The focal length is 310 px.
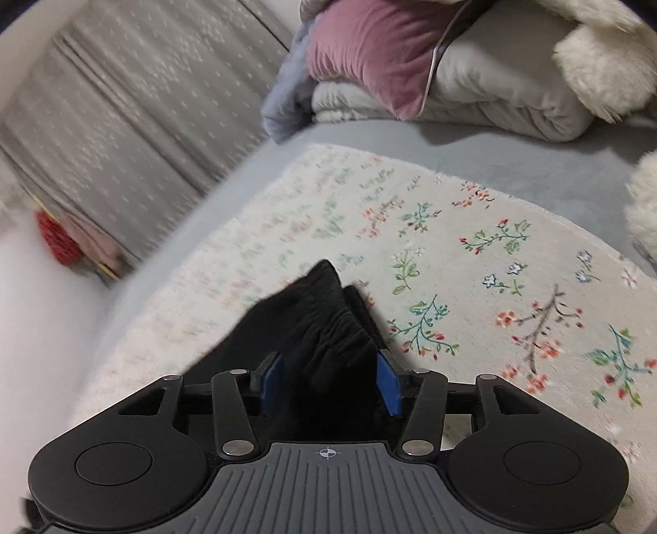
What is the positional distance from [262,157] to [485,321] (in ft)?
3.45

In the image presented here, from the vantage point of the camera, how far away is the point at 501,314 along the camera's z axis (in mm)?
150

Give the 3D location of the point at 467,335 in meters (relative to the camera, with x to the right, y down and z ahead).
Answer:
(0.075, 0.027, 0.158)

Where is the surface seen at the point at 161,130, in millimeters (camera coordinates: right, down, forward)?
(-1226, -1122, 1749)

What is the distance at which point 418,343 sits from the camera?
6.96 inches

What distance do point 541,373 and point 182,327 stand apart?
1.723ft

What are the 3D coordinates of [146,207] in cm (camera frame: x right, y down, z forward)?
(-142.9, -61.5, 200.0)

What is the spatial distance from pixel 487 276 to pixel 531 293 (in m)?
0.03

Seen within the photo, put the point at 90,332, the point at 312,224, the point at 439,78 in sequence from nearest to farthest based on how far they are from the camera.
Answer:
the point at 439,78
the point at 312,224
the point at 90,332

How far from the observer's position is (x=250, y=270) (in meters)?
0.44

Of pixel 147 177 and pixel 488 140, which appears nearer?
pixel 488 140

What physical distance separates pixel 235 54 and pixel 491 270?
237.9 centimetres

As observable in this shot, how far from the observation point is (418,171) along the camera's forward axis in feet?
0.98

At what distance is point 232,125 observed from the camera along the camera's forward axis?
1.95 metres

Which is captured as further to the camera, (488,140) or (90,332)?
(90,332)

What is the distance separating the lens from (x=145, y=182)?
190.4 cm

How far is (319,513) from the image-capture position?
0.04 metres

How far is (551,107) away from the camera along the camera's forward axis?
154mm

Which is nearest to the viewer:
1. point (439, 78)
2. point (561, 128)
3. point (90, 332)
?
point (561, 128)

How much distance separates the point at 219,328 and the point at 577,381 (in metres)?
0.40

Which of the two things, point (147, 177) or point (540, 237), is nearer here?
point (540, 237)

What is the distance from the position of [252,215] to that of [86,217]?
7.342 feet

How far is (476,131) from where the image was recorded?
280 millimetres
